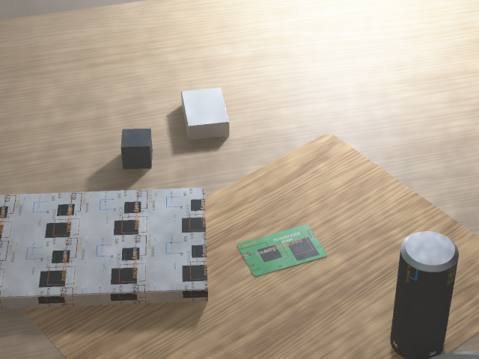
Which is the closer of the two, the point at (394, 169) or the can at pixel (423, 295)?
the can at pixel (423, 295)
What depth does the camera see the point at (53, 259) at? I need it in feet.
3.9 feet
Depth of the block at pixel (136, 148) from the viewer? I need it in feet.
4.3 feet
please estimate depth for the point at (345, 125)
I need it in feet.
4.5 feet
